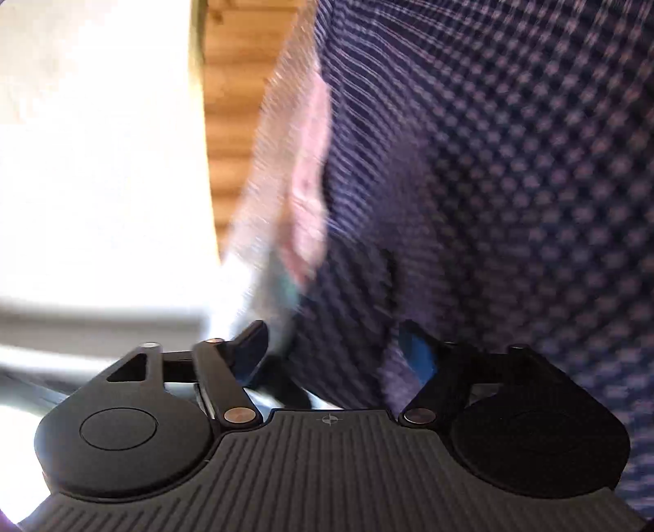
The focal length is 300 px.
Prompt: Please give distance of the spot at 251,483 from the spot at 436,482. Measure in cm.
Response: 3.1 cm

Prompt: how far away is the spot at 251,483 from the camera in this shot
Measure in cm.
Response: 4.0 cm

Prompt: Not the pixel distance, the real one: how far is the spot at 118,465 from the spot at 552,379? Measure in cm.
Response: 10.1 cm

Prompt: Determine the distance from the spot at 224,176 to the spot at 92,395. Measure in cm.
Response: 56.4 cm

